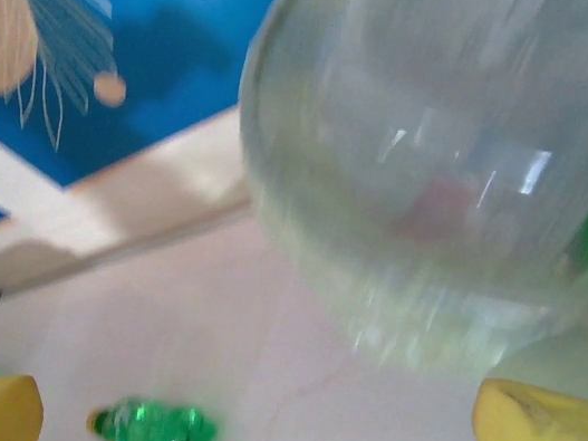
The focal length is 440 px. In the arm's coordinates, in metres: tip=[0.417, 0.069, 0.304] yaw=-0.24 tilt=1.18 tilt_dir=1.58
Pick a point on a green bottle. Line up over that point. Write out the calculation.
Green bottle: at (147, 431)
Spot straight below the gripper: below the picture
Gap right in the picture ~ -0.262 m
Gap up in the picture ~ 0.074 m
Picture right, in the arm's axes = (cos(yaw), sin(yaw)) = (cos(-0.24), sin(-0.24)) = (0.971, -0.238)
Picture up, in the arm's axes = (-sin(yaw), cos(yaw)) = (0.238, 0.971)
Move = gap right * picture right + gap up * picture up = -0.262 * (0.971, -0.238) + 0.074 * (0.238, 0.971) = (-0.237, 0.134) m
Goal = tip + move = (0.417, 0.069) + (-0.237, 0.134) = (0.180, 0.203) m
Length of the move = sqrt((-0.237)**2 + 0.134**2) = 0.272 m
Lined up already (within 0.02 m)? 0.272 >= 0.02, so no
